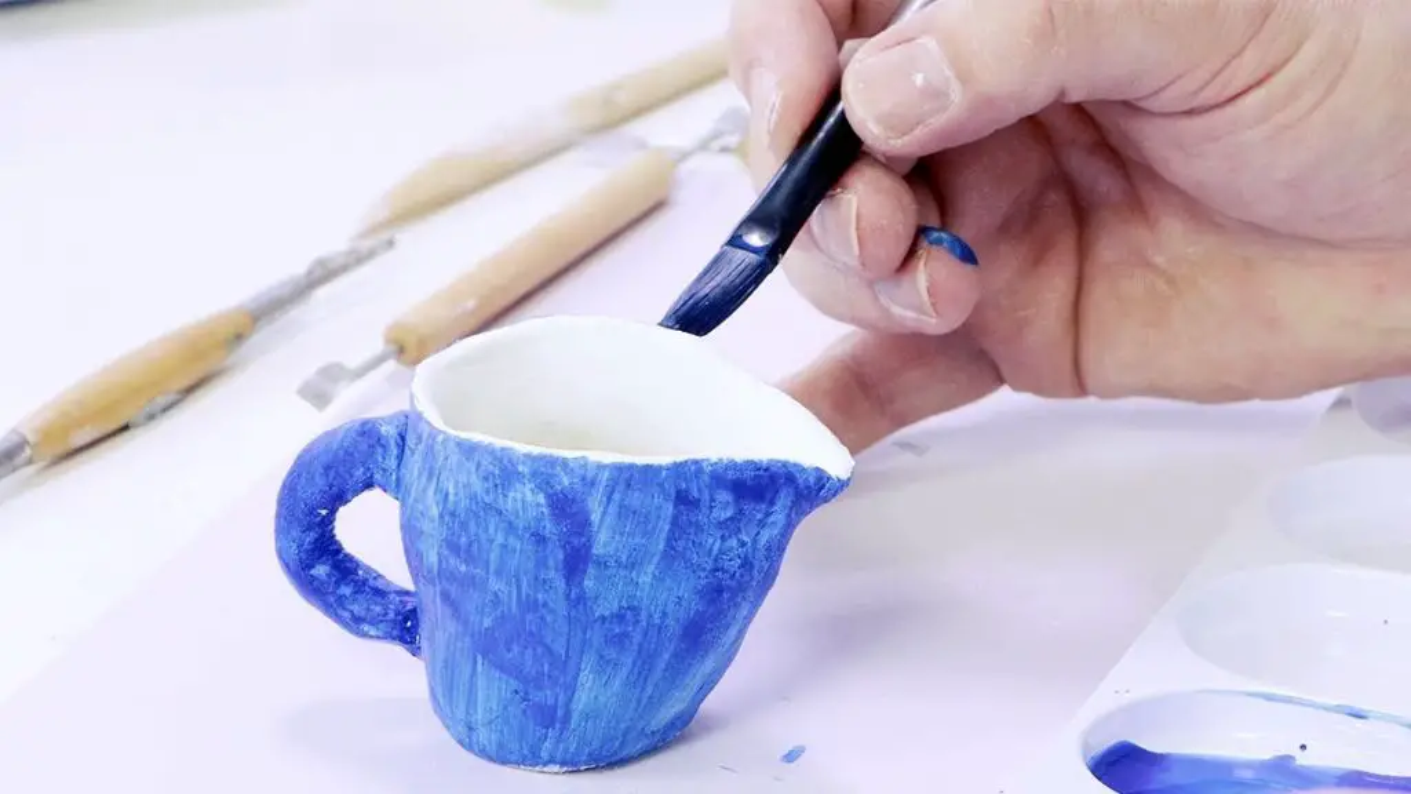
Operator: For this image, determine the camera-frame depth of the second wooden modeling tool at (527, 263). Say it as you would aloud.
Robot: twenty inches
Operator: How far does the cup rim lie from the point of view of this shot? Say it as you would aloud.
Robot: fourteen inches
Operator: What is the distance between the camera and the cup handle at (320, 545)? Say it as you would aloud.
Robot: fourteen inches
